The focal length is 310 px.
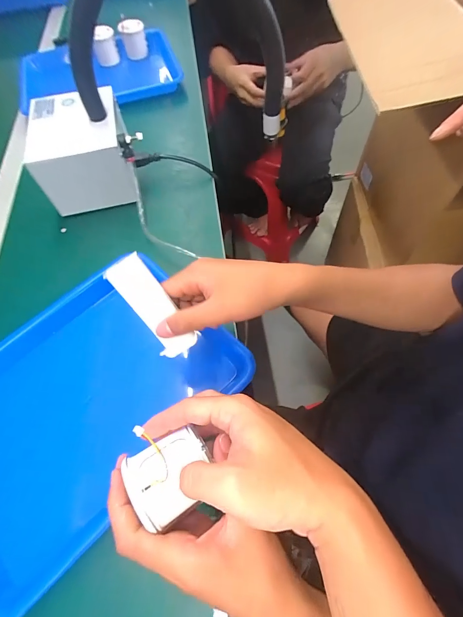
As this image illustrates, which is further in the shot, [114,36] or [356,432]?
[114,36]

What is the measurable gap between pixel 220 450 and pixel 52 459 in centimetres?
28.0

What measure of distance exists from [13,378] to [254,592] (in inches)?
14.04

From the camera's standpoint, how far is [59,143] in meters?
0.472

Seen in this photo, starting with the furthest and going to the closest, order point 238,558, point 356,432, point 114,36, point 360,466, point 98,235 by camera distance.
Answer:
point 114,36 > point 98,235 > point 356,432 > point 360,466 > point 238,558

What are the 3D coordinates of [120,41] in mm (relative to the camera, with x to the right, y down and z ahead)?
(-256, -618, 708)

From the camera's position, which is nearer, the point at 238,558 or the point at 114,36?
the point at 238,558

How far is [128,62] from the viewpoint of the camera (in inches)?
29.27

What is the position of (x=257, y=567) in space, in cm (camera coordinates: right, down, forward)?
(1.8, 17.8, 21.0)

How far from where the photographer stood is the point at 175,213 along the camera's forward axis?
550mm

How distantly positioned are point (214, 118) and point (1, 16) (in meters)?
0.794

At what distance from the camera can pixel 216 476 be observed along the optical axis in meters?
0.172

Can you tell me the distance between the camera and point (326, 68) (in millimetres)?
685

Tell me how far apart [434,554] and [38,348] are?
46.8cm

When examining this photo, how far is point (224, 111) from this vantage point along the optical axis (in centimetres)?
91.7

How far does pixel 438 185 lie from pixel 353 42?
0.347m

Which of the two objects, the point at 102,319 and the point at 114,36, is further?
the point at 114,36

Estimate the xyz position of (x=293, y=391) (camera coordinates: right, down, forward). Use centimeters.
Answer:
(20.9, 28.0, 103.2)

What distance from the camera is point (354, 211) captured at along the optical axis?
0.865 meters

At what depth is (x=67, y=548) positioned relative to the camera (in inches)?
13.05

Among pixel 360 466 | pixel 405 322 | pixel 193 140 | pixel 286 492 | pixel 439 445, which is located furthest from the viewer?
pixel 193 140

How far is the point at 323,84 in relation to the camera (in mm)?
710

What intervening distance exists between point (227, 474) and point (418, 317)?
285 millimetres
